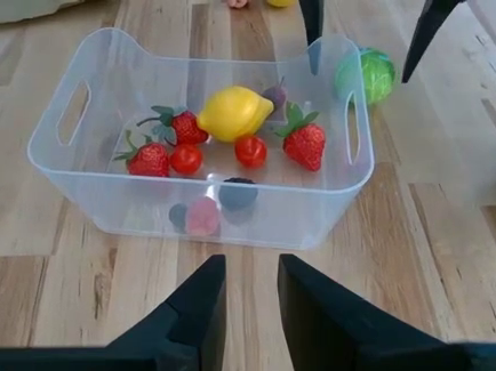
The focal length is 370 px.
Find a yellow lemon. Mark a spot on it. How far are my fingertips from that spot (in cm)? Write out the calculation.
Where the fingertips would meet: pixel (258, 270), depth ≈ 10.9 cm
Yellow lemon: pixel (236, 112), depth ≈ 27.6 cm
Ahead = object depth − fingertip depth = 27.6 − 10.9 = 16.7 cm
Right of the fingertips ≈ 0.0 cm
Down from the fingertips ≈ -8.9 cm
Total distance = √(ahead² + right² + down²) = √(16.7² + 0.0² + (-8.9)²) = 18.9 cm
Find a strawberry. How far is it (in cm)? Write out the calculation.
Location: (304, 142)
Edges: (281, 129), (325, 145)
Size in pixels = √((325 − 281)² + (145 − 129)²) = 47 px
Physical size ≈ 3.8 cm
Depth = focal length × physical size / size in pixels = 370 × 3.8 / 47 = 29.9 cm
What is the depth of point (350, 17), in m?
0.416
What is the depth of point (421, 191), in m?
0.287
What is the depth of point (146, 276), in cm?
25.5
